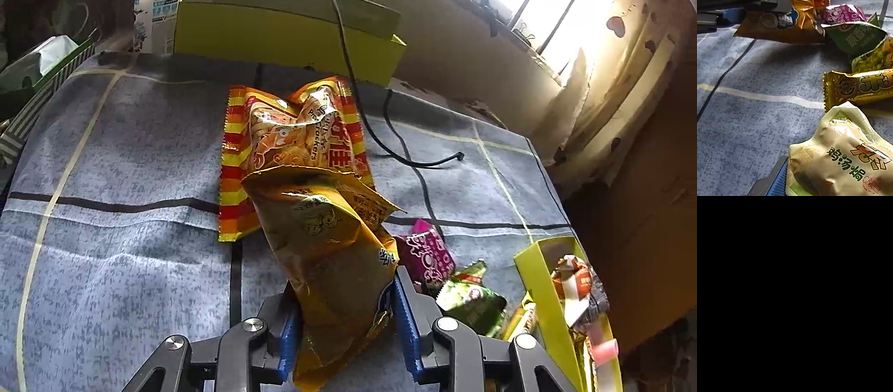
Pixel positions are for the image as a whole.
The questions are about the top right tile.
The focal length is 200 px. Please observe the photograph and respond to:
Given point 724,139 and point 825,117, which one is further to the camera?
point 724,139

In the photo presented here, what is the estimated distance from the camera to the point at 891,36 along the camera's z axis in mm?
157

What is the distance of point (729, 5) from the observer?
15.3 centimetres

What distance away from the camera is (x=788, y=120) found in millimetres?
166

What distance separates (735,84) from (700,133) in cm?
6.5

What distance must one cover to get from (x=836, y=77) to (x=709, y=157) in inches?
5.34

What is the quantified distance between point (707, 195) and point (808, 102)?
122mm

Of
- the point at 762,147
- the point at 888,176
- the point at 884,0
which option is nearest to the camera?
the point at 888,176

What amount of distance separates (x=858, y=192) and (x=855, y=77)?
0.291 ft

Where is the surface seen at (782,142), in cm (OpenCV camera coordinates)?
(-1.1, 3.5, 15.5)

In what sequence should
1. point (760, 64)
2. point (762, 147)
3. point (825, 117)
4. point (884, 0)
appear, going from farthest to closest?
point (884, 0) > point (760, 64) > point (762, 147) > point (825, 117)

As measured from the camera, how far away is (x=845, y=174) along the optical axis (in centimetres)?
9.1

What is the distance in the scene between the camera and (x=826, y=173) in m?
0.09

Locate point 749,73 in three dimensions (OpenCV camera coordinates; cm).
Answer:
(-5.3, -2.8, 22.6)

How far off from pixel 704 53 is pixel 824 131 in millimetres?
258

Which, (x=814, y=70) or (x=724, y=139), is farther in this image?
(x=814, y=70)

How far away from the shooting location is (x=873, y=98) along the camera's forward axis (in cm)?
14.3

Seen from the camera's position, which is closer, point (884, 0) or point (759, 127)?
point (759, 127)

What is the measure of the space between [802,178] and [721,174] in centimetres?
9.1

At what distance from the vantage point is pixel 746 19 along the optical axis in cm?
21.3

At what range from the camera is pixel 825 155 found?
0.10 m

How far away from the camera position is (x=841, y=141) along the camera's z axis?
0.328 feet

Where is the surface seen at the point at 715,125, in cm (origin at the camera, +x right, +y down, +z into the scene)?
(-8.3, 2.6, 19.2)
